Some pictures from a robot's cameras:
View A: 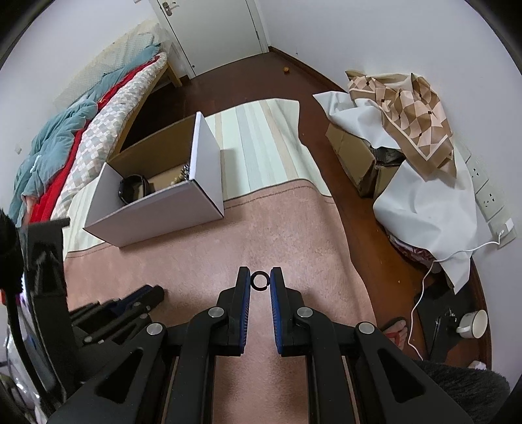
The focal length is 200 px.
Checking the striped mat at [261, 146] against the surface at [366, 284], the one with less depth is the striped mat at [261, 146].
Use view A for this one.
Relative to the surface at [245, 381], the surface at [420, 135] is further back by 0.25 m.
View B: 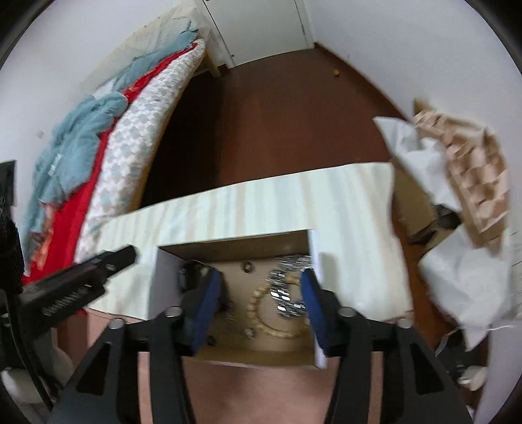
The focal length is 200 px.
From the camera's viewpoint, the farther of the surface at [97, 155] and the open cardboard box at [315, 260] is the surface at [97, 155].
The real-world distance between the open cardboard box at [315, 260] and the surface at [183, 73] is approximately 1.21 m.
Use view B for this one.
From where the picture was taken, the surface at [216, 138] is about 1.10 m away.
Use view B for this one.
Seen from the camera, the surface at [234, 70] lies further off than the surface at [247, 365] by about 1.47 m.
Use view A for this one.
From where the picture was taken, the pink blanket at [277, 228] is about 0.20 m away.
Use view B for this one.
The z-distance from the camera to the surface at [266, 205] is 0.28 m.
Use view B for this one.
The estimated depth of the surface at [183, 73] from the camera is 0.85 m.
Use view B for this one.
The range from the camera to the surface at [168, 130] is 1.34 m.
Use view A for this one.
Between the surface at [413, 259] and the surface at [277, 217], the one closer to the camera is the surface at [277, 217].
